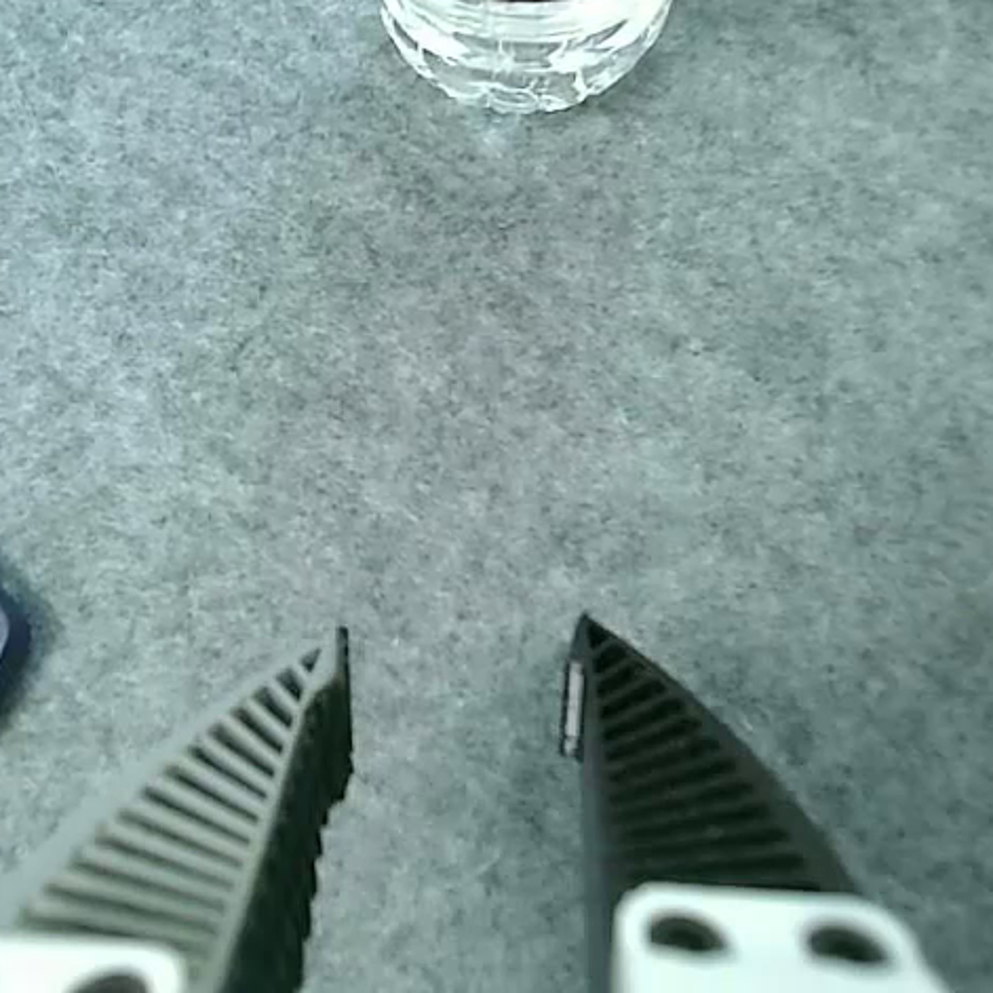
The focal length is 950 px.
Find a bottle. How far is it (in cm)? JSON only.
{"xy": [507, 45], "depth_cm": 17.0}
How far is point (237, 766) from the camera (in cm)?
9.8
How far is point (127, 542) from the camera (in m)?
0.172
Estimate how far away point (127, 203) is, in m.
0.188
